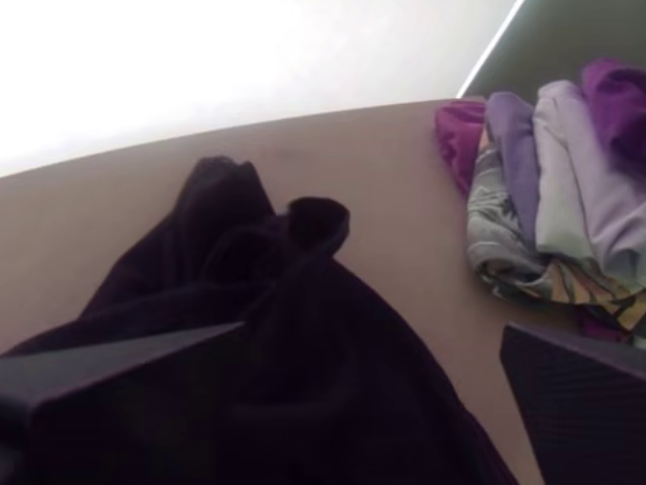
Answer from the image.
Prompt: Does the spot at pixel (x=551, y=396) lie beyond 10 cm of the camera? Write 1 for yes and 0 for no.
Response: 0

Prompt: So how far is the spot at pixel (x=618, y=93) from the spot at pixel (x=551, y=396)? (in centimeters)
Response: My estimate is 31.7 cm.

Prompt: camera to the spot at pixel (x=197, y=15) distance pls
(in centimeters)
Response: Roughly 50.6 cm from the viewpoint.

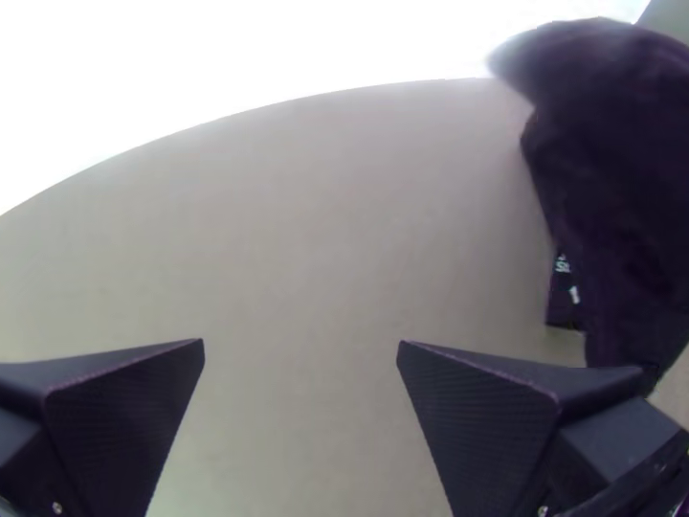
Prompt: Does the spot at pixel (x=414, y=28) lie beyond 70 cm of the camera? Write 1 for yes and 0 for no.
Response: 0

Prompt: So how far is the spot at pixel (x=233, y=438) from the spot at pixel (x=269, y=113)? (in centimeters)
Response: My estimate is 30.1 cm.

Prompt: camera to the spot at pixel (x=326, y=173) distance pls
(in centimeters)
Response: Roughly 28.9 cm from the viewpoint.

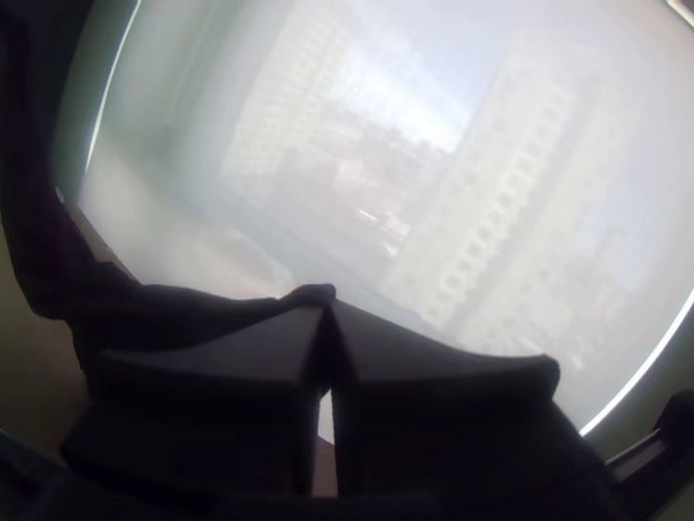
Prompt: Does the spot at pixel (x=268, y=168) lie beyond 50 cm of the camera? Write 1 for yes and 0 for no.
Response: 1

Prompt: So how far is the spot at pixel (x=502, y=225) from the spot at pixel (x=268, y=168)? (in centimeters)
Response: My estimate is 52.8 cm.

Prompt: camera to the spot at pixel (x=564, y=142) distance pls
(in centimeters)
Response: Roughly 50.5 cm from the viewpoint.

